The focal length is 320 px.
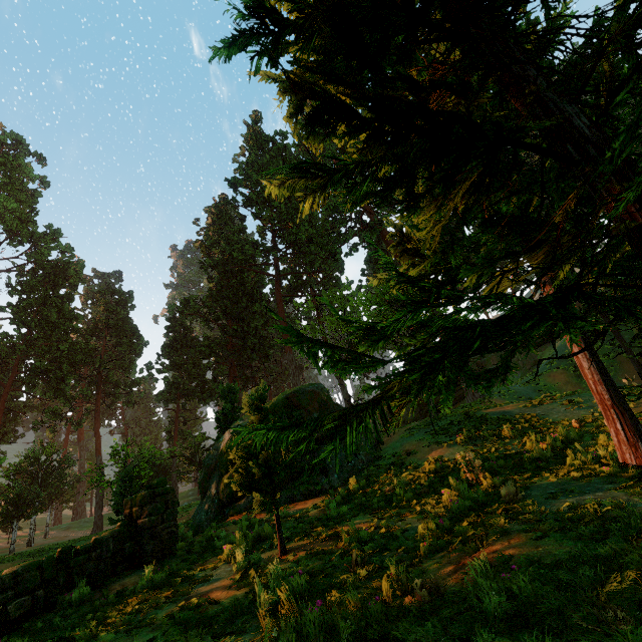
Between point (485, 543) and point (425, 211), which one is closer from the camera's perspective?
point (425, 211)

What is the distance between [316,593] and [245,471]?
3276 millimetres

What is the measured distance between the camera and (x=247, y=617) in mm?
4164

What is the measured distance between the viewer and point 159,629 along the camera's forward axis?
4.58 meters

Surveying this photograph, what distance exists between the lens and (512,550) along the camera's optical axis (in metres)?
3.63

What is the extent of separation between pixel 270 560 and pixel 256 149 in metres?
45.0

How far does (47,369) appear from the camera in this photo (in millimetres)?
35094

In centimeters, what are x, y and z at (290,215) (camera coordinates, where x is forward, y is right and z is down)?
(3375, -322, -1113)

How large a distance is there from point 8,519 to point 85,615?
3157 centimetres

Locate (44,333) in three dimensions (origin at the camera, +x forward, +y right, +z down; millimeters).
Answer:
(35469, -30536, 1385)

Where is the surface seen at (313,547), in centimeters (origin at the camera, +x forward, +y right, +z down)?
(678, -16, 478)

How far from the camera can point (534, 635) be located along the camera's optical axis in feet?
6.86

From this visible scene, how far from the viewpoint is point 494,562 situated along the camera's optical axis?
3.49 meters

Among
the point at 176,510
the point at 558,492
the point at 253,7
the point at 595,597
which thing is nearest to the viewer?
the point at 253,7

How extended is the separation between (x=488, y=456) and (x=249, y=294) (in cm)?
2990

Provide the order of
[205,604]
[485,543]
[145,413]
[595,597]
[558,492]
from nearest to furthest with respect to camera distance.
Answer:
[595,597] < [485,543] < [205,604] < [558,492] < [145,413]

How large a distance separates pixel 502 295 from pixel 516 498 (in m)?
6.14

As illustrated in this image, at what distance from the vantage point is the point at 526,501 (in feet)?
18.5

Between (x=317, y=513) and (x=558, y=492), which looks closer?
(x=558, y=492)

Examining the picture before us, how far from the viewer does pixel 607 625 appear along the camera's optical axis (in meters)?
2.09

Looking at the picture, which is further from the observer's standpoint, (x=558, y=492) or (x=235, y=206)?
(x=235, y=206)

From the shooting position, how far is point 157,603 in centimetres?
568

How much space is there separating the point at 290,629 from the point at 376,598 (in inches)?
37.4
